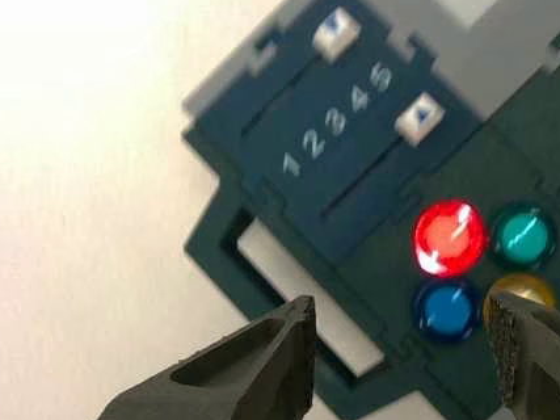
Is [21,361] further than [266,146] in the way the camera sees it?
Yes

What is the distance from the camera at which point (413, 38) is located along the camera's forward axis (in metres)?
0.26

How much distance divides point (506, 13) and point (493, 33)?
0.01 metres

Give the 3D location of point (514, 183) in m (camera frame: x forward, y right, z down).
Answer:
(0.248, 0.108, -0.012)

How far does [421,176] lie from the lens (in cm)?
25.9

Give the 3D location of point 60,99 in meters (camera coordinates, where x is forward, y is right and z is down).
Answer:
(0.398, -0.141, -0.073)

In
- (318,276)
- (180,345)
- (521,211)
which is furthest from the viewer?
(180,345)

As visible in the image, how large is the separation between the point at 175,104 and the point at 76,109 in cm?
6.7

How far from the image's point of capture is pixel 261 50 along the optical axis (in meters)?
0.28

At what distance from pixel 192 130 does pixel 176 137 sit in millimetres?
98

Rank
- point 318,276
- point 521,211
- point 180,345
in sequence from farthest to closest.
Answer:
point 180,345, point 318,276, point 521,211

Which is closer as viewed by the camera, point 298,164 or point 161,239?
point 298,164

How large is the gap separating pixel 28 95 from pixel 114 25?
0.245 feet

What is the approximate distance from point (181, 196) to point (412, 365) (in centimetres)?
19.1

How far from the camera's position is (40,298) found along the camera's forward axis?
40.0cm

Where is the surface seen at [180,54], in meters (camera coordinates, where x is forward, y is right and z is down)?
(0.379, -0.062, -0.100)

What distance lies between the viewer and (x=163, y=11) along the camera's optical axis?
15.02 inches

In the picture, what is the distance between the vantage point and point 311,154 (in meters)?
0.27

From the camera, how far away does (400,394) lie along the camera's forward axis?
0.26 m

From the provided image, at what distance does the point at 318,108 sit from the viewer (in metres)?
0.27

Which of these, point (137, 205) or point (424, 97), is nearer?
point (424, 97)

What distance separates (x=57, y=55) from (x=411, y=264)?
27.9 cm

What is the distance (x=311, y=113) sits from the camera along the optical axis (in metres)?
0.27
